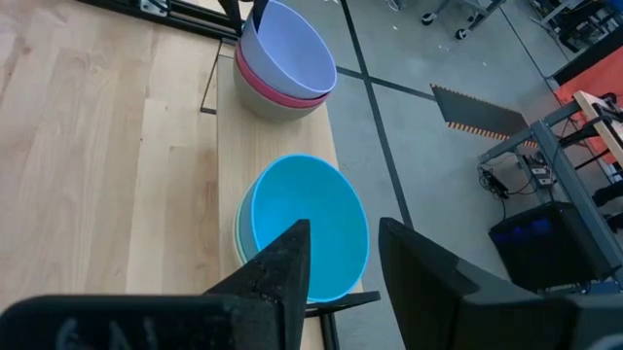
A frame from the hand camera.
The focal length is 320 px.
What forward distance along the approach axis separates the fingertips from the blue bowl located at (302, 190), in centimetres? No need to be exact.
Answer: 24
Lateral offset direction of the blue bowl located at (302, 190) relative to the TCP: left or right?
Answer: left
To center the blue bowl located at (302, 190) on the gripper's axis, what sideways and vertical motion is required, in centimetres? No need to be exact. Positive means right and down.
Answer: -2, 9
